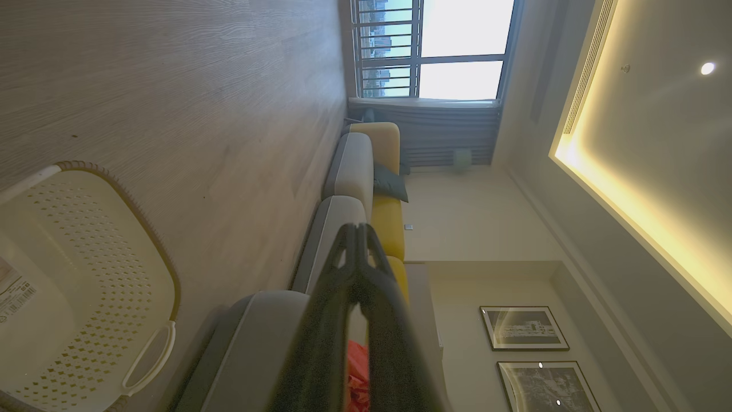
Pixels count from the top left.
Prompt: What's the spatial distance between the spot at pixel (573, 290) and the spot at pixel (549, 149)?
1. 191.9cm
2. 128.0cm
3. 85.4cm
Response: 1. 191.9cm

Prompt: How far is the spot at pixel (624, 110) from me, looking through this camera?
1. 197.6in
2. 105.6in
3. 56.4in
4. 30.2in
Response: 2. 105.6in

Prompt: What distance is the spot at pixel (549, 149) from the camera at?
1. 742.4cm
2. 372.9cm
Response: 2. 372.9cm

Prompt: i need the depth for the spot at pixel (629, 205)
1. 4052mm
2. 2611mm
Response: 2. 2611mm

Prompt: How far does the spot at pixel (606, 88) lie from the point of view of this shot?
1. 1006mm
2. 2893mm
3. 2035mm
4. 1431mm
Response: 2. 2893mm

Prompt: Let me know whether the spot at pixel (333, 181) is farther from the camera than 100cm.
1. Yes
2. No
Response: 1. Yes

